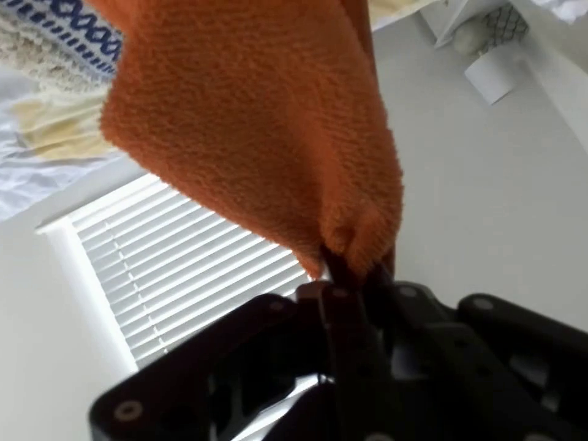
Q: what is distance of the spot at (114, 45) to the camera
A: Around 74.0 centimeters.
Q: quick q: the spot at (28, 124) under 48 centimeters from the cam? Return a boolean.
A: False
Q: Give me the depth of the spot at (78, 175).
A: 117.5 centimeters.
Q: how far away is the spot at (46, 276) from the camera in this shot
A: Approximately 145.1 centimeters.
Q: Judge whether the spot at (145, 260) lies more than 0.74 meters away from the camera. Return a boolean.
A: True
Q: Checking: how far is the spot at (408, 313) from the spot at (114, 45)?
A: Around 77.5 centimeters.
